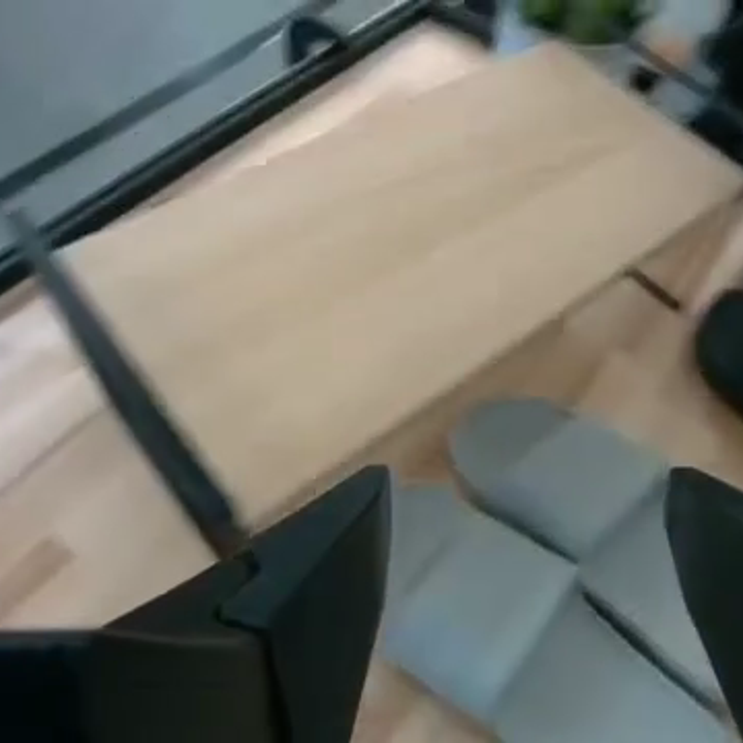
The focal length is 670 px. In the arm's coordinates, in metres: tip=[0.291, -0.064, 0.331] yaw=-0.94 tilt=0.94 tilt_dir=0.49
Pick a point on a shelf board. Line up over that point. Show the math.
Shelf board: at (362, 269)
Spot straight below the gripper: (376, 724)
Gap right in the picture ≈ -0.036 m
Gap up in the picture ≈ 0.218 m
Picture right, in the arm's axes = (cos(yaw), sin(yaw)) = (cos(-0.94), sin(-0.94)) = (0.590, -0.808)
Picture up, in the arm's axes = (-sin(yaw), cos(yaw)) = (0.808, 0.590)
Move = gap right × picture right + gap up × picture up = -0.036 × (0.590, -0.808) + 0.218 × (0.808, 0.590) = (0.155, 0.158) m
Target = tip + move = (0.291, -0.064) + (0.155, 0.158) = (0.446, 0.094) m
Length of the move = √(0.155² + 0.158²) = 0.221 m
Lined up before moving (within 0.02 m)? 0.221 ≥ 0.02, so no
